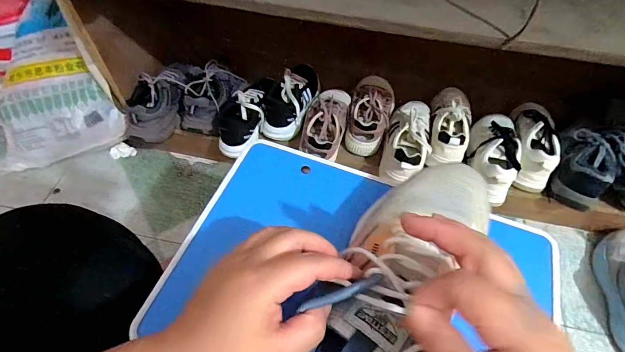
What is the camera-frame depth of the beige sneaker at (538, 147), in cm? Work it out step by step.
Edges: (533, 102), (537, 193)
Real size parallel to the image plane ~ 21.1 cm
Size in the image = sqrt((537 - 533)**2 + (193 - 102)**2) = 91 px
Focal length ~ 350 px
Distance = focal length * real size / size in the image = 350 * 21.1 / 91 = 81.2 cm
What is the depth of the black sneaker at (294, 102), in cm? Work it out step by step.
Edges: (308, 65), (270, 139)
Real size parallel to the image plane ~ 20.4 cm
Size in the image = sqrt((308 - 270)**2 + (139 - 65)**2) = 83 px
Distance = focal length * real size / size in the image = 350 * 20.4 / 83 = 86.0 cm
